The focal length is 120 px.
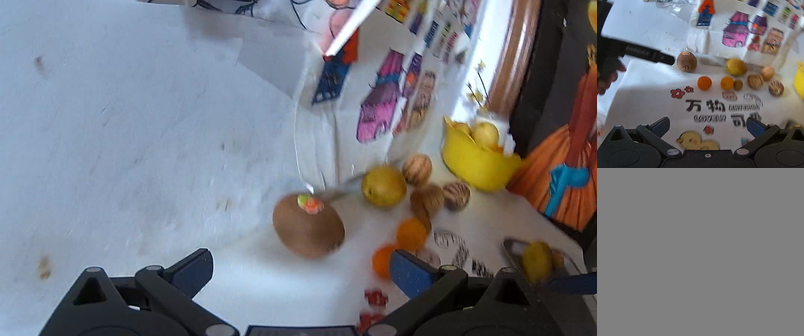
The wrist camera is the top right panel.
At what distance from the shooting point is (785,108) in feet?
0.924

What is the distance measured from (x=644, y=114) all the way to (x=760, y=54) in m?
0.375

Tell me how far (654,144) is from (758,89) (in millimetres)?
335

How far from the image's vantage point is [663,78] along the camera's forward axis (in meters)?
0.285

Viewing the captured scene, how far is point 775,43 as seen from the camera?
12.89 inches

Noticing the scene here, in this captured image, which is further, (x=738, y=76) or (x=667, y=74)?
(x=738, y=76)

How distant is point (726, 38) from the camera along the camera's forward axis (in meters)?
0.317

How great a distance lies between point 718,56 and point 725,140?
9.25 inches

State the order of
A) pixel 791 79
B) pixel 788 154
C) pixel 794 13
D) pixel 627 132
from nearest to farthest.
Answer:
pixel 788 154
pixel 627 132
pixel 794 13
pixel 791 79

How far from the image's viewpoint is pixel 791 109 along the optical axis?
0.281 metres

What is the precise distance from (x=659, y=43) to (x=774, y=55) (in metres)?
0.383

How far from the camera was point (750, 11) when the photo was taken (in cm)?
26.1

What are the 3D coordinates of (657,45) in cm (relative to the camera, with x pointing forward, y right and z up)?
(31.9, -12.6, 11.1)

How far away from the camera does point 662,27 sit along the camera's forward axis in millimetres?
286

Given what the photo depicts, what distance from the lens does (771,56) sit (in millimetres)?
360

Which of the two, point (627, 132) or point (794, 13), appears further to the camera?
point (794, 13)

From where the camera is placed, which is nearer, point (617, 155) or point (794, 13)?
point (617, 155)

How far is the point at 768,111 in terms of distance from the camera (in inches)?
10.36

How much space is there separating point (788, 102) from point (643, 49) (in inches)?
16.17

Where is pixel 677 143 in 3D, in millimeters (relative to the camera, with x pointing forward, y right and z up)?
(174, -38, -97)

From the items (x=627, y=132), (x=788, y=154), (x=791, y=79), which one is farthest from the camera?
(x=791, y=79)

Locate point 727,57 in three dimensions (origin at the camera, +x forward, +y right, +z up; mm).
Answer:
(346, 81, 82)

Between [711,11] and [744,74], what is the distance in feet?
0.677
